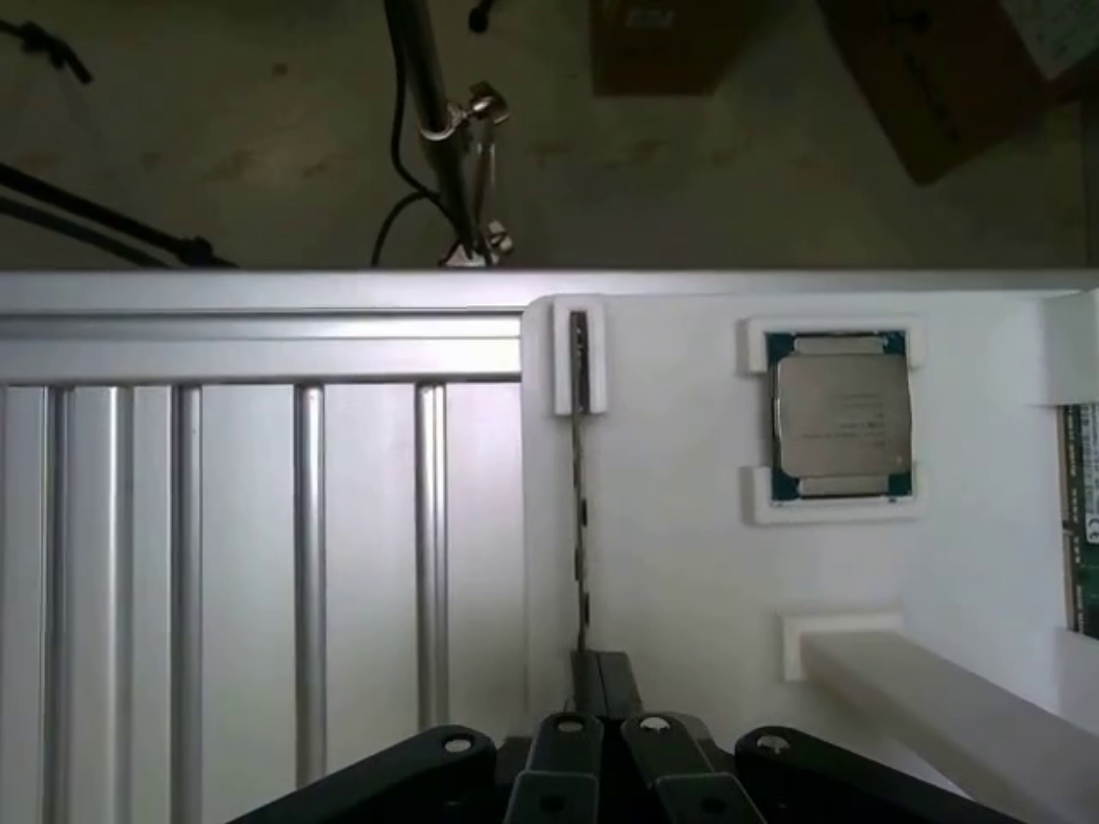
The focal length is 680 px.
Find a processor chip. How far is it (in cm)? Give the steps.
Position in the image: (842, 399)
Opposite edges: (838, 335), (842, 496)
Size in pixels = sqrt((842 - 838)^2 + (496 - 335)^2) = 161 px
Real size: about 5.1 cm
Depth = focal length * real size / size in pixels = 680 * 5.1 / 161 = 21.5 cm
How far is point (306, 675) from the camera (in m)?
0.221
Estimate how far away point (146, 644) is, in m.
0.217
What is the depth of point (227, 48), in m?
1.091
